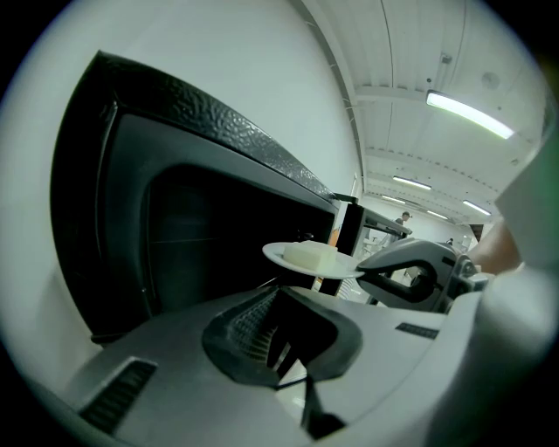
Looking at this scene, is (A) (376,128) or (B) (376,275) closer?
(B) (376,275)

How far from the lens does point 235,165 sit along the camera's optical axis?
0.062 metres

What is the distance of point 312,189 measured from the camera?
14.4 cm

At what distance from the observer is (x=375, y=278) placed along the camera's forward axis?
122mm

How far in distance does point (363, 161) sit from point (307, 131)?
307.1cm

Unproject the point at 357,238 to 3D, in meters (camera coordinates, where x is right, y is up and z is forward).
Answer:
(0.173, -0.034, 0.266)

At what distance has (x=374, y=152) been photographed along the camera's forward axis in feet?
8.346

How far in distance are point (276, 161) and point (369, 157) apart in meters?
3.980

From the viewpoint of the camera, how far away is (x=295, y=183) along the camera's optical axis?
0.370ft

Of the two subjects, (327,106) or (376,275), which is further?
(327,106)

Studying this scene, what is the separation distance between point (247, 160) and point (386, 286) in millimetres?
176

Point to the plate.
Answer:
(275, 253)

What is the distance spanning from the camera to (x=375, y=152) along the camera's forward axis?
2532 mm

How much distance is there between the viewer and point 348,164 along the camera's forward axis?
2.296 m

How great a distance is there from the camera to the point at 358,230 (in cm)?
25.9

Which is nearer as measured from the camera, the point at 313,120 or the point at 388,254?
the point at 388,254

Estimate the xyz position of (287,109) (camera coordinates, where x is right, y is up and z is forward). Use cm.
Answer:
(5.3, 72.8, 68.2)

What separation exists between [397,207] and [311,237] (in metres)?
5.416
